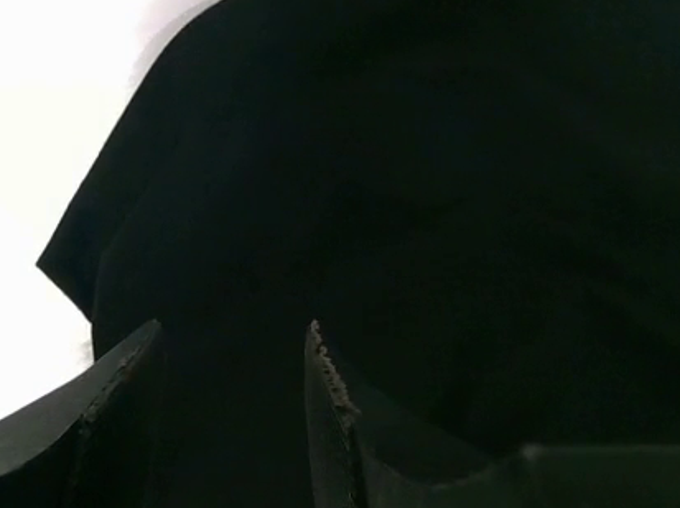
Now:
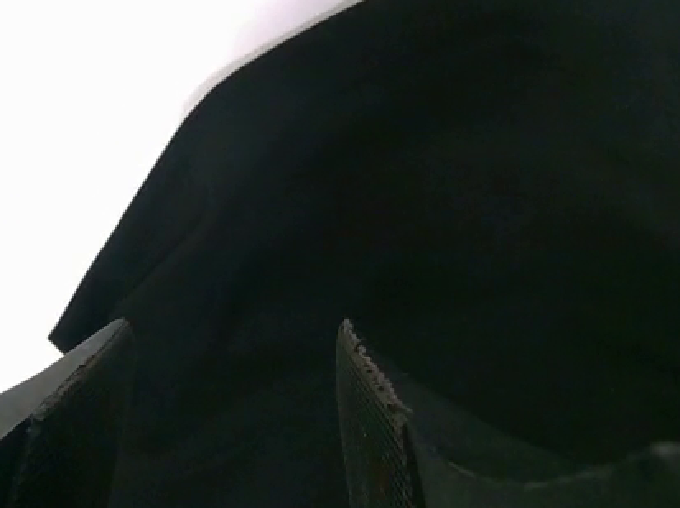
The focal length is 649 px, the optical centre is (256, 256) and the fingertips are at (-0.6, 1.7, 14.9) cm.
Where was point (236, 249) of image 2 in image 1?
[215, 178]
